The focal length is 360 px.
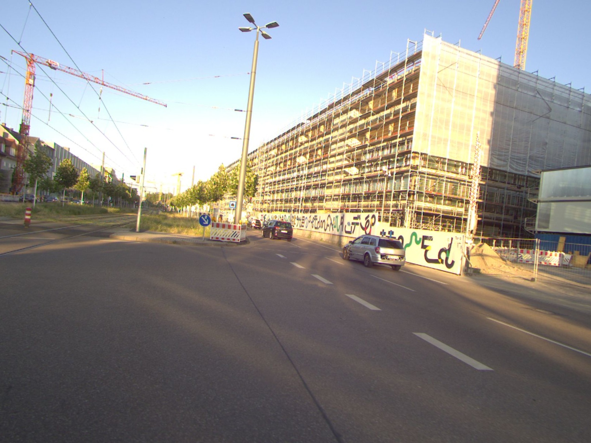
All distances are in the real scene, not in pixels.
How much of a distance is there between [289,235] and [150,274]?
21672 mm

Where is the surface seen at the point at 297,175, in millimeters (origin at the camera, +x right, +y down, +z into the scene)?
(477, -8340, 68965)

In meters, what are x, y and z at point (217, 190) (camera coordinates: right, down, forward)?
(-7.59, -2.89, 35.57)

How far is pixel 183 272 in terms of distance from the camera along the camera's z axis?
9.11 meters

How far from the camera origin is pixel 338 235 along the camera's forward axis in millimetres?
34649

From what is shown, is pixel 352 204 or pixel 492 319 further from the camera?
pixel 352 204

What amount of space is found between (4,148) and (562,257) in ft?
316

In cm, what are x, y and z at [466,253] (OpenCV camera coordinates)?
(876, 159, 1851)

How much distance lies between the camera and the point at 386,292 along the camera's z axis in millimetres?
10058

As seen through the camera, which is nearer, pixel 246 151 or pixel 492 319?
pixel 492 319

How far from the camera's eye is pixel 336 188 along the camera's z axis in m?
57.6

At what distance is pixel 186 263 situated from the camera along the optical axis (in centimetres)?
1081

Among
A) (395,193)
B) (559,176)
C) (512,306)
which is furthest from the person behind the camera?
(395,193)

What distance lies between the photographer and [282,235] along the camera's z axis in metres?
29.5

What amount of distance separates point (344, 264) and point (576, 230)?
1031 inches

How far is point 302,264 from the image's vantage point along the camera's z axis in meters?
14.6

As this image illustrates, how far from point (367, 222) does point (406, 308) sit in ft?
67.4

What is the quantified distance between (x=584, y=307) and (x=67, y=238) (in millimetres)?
18473

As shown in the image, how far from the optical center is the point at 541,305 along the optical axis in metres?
11.6

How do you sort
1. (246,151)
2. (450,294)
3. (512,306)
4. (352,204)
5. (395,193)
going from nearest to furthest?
(512,306), (450,294), (246,151), (395,193), (352,204)

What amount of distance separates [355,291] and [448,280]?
8022 mm

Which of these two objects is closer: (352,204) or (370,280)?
(370,280)

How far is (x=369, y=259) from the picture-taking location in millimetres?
16733
